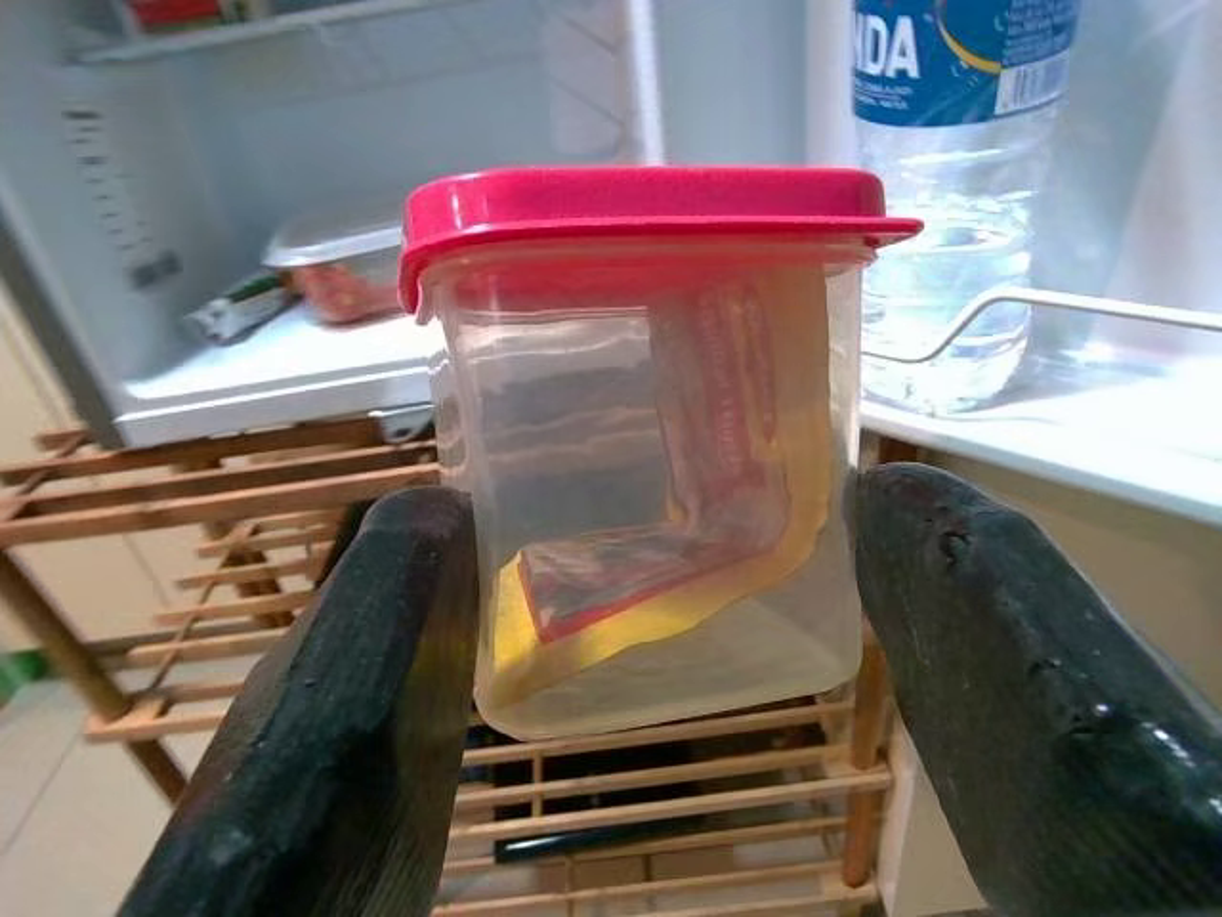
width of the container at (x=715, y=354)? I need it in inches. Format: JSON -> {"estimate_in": 2.3}
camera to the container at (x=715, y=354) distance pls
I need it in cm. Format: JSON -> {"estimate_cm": 10.1}
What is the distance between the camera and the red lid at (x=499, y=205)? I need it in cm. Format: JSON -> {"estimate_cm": 8.5}
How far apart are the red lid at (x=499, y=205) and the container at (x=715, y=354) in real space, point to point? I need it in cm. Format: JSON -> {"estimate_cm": 3.4}
